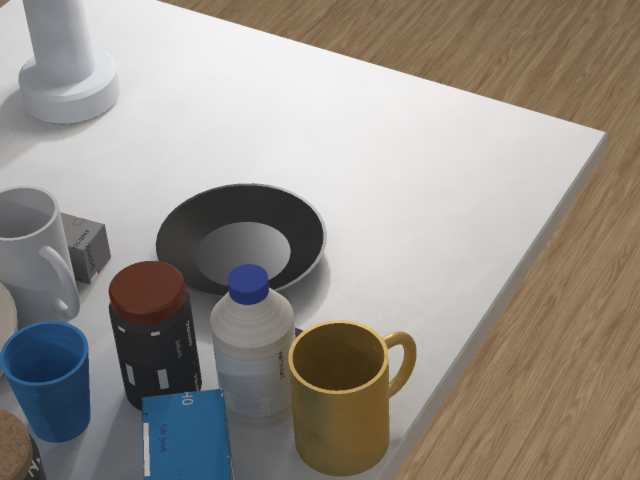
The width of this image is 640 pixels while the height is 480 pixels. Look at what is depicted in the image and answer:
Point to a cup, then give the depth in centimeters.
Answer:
[46,361], 109.5 centimeters

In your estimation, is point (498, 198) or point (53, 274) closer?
point (53, 274)

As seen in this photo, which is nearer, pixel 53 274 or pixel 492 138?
pixel 53 274

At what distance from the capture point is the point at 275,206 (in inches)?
49.80

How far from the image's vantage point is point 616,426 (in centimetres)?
188.7

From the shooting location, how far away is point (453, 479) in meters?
1.832

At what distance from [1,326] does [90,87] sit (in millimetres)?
321

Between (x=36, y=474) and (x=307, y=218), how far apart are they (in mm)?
393

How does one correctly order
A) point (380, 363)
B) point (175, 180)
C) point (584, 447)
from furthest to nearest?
point (584, 447)
point (175, 180)
point (380, 363)

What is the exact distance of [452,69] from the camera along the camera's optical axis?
98.86 inches

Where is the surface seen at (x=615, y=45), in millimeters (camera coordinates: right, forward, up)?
(541, 2546, 356)

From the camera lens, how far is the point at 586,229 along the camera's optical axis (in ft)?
7.156

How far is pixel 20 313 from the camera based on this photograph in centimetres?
116.1

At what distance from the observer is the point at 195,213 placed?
1.259m

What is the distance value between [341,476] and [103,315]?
269 mm

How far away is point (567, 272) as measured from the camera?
6.927 feet

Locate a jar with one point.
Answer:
(153, 331)

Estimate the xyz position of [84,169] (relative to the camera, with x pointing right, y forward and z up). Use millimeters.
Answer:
(-226, 1337, 68)

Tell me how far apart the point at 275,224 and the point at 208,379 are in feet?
0.615
